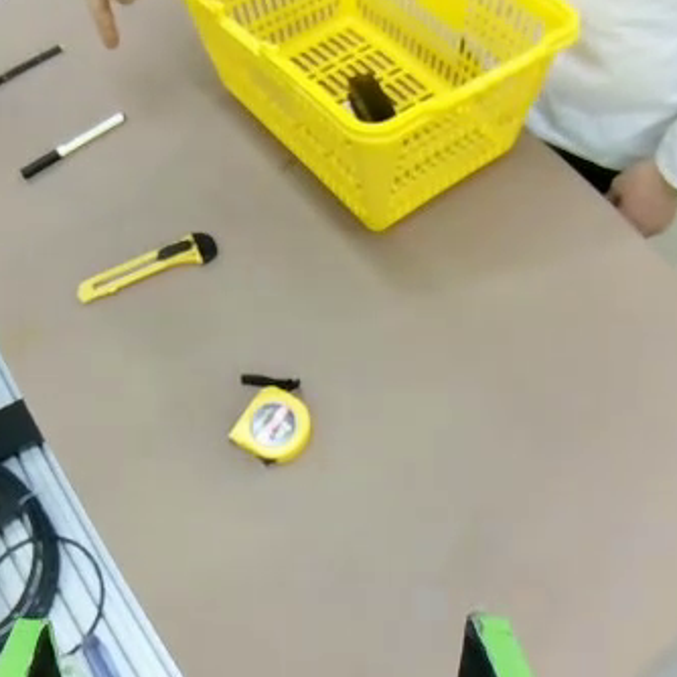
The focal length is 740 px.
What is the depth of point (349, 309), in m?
0.67
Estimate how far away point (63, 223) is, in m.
0.76
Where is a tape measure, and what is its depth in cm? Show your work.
Position in the image: (274, 428)
Edges: (263, 462), (281, 380)
Span in pixels = √((281 − 263)² + (462 − 380)²) = 84 px
True span ≈ 7.3 cm
Depth = focal length × true span ÷ span in pixels = 740 × 7.3 ÷ 84 = 64.3 cm
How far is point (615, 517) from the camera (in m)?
0.57
